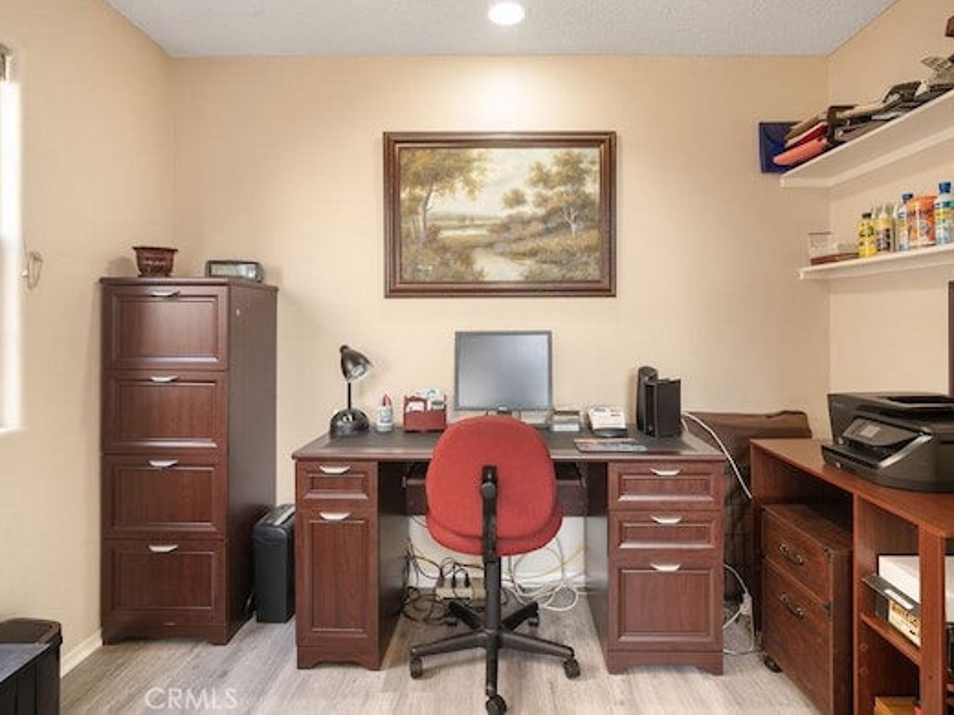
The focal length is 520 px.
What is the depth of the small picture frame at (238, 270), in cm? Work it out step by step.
Edge pixels: (205, 267), (264, 272)
Real span parallel to the image plane ≈ 29.3 cm
Span in the image = √((264 - 205)² + (272 - 267)²) = 59 px
Distance = focal length × real span / span in the image = 520 × 29.3 / 59 = 258.2 cm
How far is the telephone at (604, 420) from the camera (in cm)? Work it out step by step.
Edge pixels: (587, 421), (627, 421)
Real span parallel to the image plane ≈ 18.3 cm
Span in the image = 627 - 587 = 40 px
Distance = focal length × real span / span in the image = 520 × 18.3 / 40 = 237.9 cm
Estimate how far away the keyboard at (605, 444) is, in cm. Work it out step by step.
Edge pixels: (574, 445), (645, 445)
Real span parallel to the image plane ≈ 29.2 cm
Span in the image = 645 - 574 = 71 px
Distance = focal length × real span / span in the image = 520 × 29.2 / 71 = 213.9 cm
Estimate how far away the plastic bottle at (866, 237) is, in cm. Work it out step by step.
Edge pixels: (863, 212), (867, 257)
Real span parallel to the image plane ≈ 18.4 cm
Span in the image = √((867 - 863)² + (257 - 212)²) = 45 px
Distance = focal length × real span / span in the image = 520 × 18.4 / 45 = 212.6 cm
